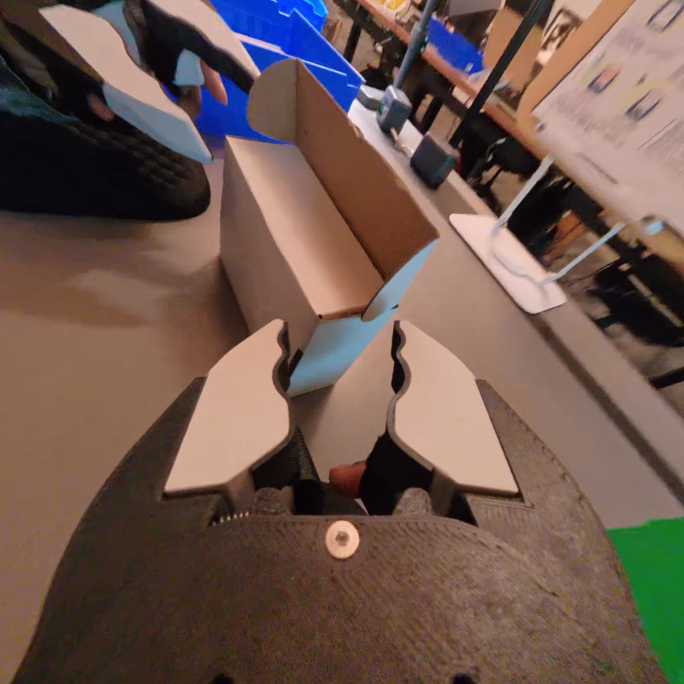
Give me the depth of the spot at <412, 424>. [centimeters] ~7.6 cm.
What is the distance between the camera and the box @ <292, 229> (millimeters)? ~163 mm.
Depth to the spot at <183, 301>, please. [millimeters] ~230 mm.
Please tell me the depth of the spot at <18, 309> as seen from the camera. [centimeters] ~18.2 cm.
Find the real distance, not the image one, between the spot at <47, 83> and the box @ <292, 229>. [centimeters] ~19.7 cm.
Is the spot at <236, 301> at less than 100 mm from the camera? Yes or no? No.
